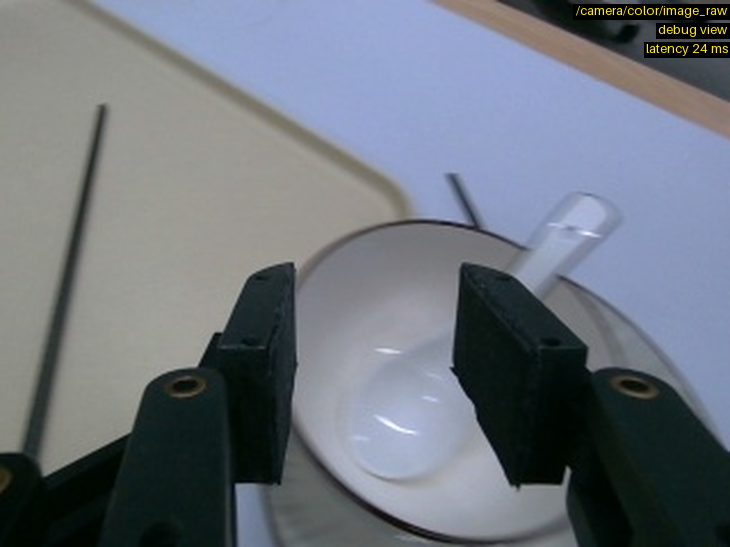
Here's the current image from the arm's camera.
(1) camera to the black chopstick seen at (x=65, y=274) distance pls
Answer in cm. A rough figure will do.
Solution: 23 cm
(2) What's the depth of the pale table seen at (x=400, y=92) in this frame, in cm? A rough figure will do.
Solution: 36 cm
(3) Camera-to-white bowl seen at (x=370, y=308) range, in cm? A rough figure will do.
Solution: 20 cm
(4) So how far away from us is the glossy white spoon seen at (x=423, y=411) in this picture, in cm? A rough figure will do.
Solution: 19 cm
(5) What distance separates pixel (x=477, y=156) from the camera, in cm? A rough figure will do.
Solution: 33 cm
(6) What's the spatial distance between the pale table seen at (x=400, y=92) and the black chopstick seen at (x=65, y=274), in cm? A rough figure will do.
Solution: 25 cm
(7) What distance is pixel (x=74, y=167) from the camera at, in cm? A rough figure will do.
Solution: 27 cm
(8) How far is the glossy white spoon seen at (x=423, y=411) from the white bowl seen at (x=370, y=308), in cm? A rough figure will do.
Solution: 4 cm
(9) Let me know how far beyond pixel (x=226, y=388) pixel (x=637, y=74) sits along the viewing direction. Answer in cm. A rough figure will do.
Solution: 37 cm
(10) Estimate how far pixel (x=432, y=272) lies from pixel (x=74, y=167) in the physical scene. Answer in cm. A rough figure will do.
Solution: 21 cm
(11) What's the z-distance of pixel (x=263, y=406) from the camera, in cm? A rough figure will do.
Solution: 7 cm
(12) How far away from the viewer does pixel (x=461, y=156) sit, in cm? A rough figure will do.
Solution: 32 cm
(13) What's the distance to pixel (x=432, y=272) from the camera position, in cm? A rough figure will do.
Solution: 20 cm
